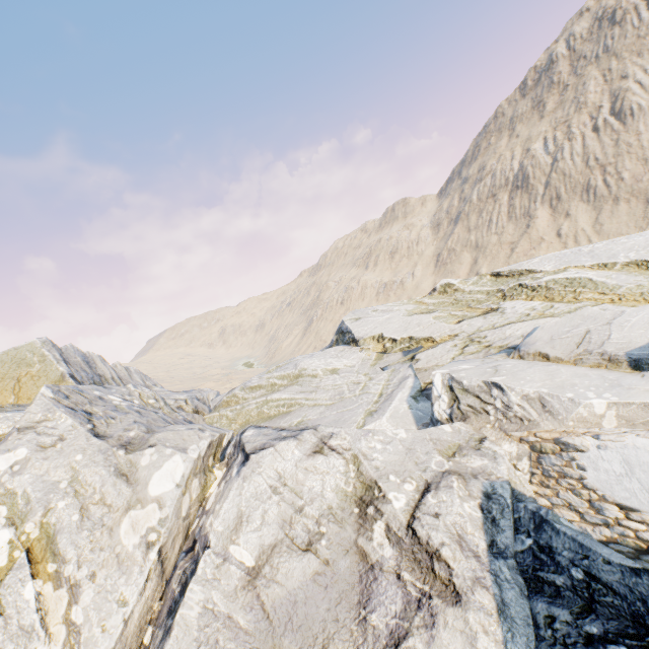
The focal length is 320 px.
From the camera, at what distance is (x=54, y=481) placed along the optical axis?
241 inches

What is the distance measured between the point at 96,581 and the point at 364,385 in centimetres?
891

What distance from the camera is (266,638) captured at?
4.64m

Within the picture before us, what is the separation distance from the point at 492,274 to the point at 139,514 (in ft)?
54.5

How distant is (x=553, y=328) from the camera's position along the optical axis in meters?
9.26

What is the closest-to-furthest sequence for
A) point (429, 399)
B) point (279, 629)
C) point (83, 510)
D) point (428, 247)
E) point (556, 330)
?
point (279, 629)
point (83, 510)
point (556, 330)
point (429, 399)
point (428, 247)

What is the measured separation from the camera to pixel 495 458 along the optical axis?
6086mm

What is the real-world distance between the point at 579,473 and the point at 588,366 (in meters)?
3.23

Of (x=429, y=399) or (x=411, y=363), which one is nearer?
(x=429, y=399)

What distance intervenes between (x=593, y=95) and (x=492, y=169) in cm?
1717

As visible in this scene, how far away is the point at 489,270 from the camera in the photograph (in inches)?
1906

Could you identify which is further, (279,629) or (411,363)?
(411,363)

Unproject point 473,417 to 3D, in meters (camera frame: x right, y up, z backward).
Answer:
(3.28, -2.05, -7.17)

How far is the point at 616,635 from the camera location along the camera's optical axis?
146 inches

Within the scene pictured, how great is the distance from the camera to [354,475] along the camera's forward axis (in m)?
6.09

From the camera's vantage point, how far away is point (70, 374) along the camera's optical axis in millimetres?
15031

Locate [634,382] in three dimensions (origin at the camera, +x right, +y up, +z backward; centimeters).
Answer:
(638, -120, -669)

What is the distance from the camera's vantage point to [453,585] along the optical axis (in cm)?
448

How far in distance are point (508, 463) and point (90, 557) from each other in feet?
23.7

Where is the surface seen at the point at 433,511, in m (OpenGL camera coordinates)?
(1.74, -2.99, -5.19)

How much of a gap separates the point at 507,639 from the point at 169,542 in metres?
5.17

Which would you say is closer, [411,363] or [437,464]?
[437,464]

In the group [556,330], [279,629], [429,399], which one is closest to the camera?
[279,629]
